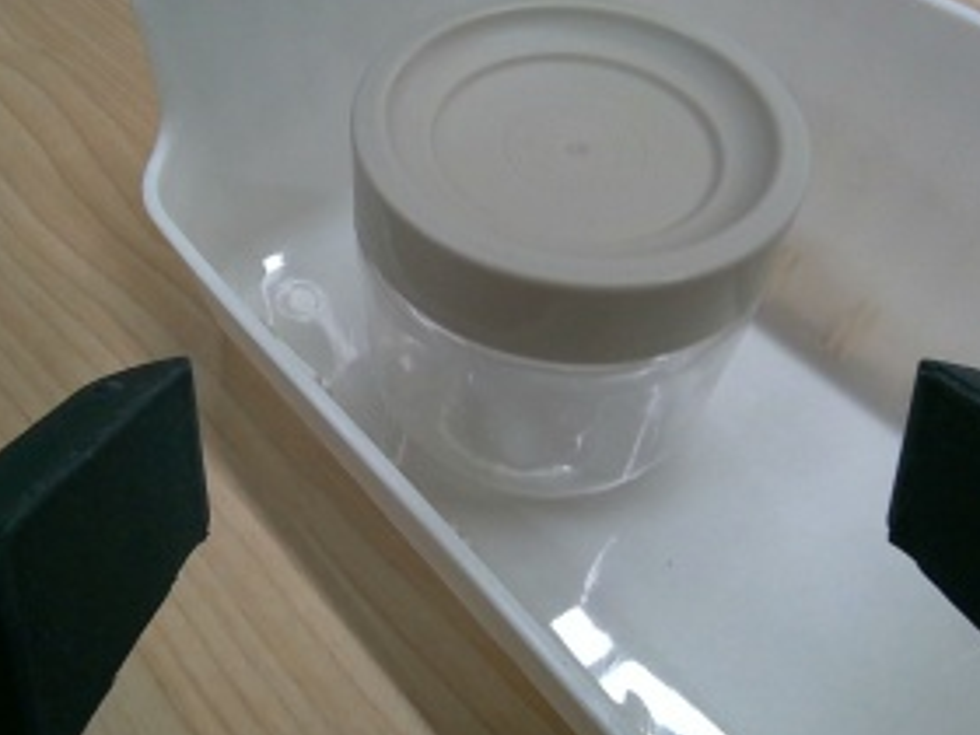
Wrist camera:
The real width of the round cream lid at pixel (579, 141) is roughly 7.3 cm.
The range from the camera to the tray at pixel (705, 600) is 17.1 cm.
